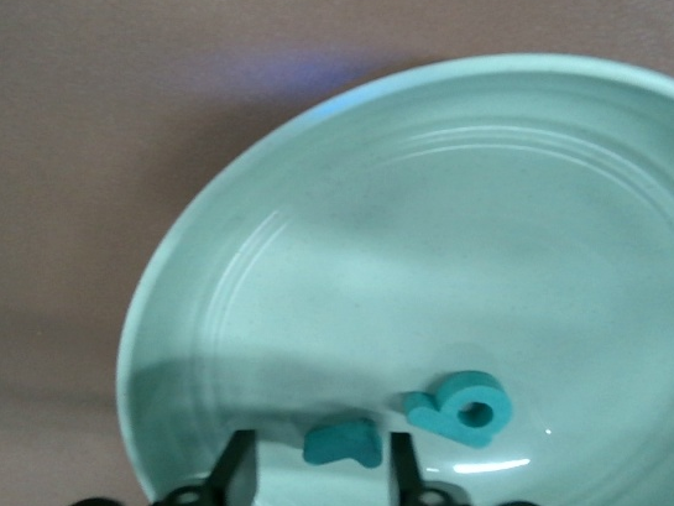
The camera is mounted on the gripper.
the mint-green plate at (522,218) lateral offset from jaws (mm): right 56
